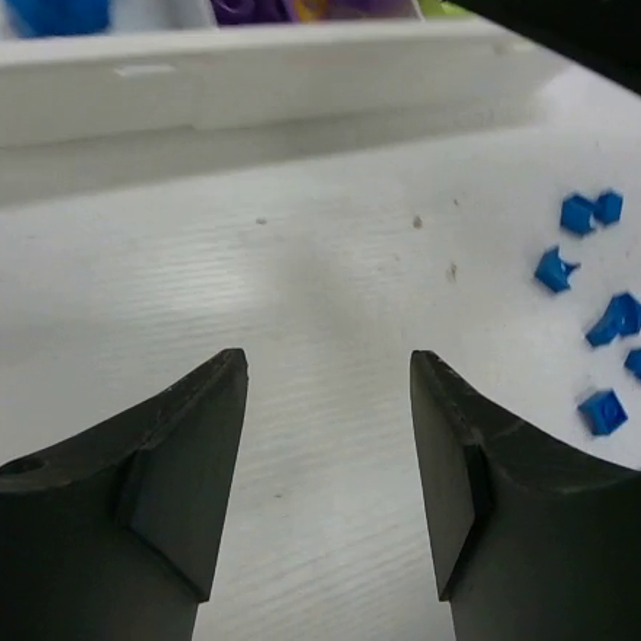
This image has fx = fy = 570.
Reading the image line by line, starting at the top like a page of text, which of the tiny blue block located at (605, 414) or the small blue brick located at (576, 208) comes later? the tiny blue block
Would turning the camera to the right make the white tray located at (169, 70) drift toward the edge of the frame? yes
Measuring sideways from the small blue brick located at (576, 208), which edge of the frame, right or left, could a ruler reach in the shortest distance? right
